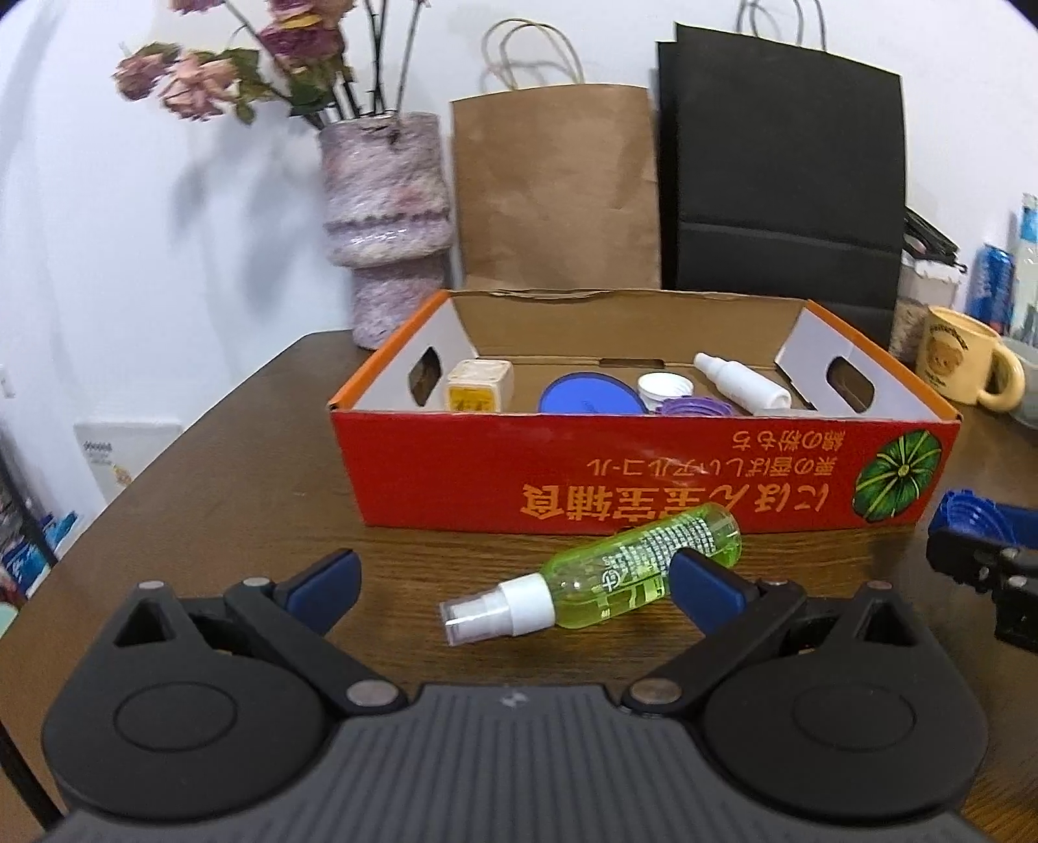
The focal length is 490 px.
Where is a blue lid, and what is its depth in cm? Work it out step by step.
Position in the image: (578, 393)
Endpoints: (543, 392), (636, 393)
Span in the image = √((636 − 543)² + (393 − 392)²) = 93 px
Real span ≈ 5.8 cm
Distance = focal length × real span / span in the image = 490 × 5.8 / 93 = 30.6 cm
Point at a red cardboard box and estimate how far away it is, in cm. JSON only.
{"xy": [859, 452], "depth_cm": 18.9}
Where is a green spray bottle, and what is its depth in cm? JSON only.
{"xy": [592, 583], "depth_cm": 17.4}
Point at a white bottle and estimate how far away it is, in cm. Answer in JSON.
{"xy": [751, 390], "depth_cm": 31.8}
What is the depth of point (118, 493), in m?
0.837
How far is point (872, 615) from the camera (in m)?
0.075
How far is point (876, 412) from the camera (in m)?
0.251
